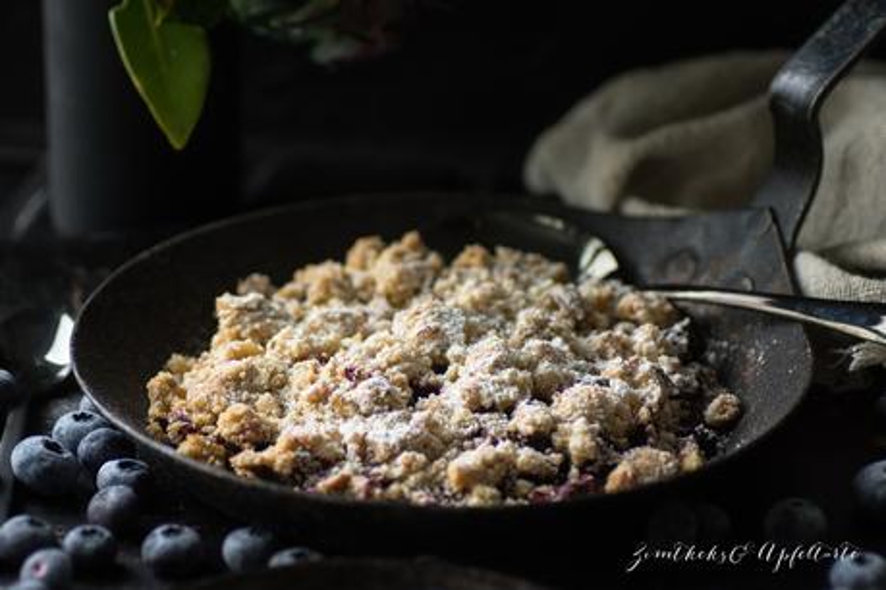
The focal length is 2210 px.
Judging from the image, how far is the blueberry crumble near column 443, row 382 from the blueberry near column 45, row 465? Answer: approx 96 millimetres
The blueberry crumble near column 443, row 382, length end to end? Answer: Somewhere around 139 millimetres.
How wide is the blueberry near column 45, row 465, so I know how far to open the claw? Answer: That'd be about 17 millimetres.
